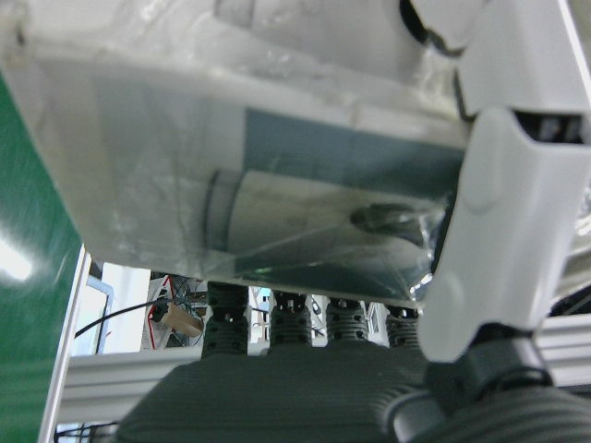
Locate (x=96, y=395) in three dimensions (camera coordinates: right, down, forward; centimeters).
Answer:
(-19.1, 16.3, 40.7)

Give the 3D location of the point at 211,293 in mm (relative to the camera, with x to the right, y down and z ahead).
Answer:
(-31, 25, 156)

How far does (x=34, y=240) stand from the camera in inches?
10.64

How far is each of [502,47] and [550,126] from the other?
0.61 inches

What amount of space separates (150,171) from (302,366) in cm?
6.0

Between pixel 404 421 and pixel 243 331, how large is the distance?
9.4 cm

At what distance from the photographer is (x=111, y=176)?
0.103 metres

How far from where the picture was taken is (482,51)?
0.074 m

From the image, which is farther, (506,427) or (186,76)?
(186,76)

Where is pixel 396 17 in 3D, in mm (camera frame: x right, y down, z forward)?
(20, -42, 88)

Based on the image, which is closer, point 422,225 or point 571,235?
point 571,235

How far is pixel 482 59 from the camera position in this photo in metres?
0.074

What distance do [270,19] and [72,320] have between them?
0.980ft

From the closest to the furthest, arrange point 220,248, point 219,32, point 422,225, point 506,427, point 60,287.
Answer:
point 506,427 < point 219,32 < point 422,225 < point 220,248 < point 60,287

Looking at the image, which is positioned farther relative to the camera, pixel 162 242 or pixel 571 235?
pixel 162 242

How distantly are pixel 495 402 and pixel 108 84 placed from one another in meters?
0.089

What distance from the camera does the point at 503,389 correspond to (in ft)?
0.237

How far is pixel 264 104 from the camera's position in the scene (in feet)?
0.302

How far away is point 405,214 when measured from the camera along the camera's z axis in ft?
0.369

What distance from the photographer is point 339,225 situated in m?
0.123

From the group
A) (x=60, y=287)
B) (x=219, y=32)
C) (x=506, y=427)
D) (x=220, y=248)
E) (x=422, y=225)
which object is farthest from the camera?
(x=60, y=287)

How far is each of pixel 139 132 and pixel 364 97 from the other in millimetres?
51

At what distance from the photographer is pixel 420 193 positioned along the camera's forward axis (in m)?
0.101
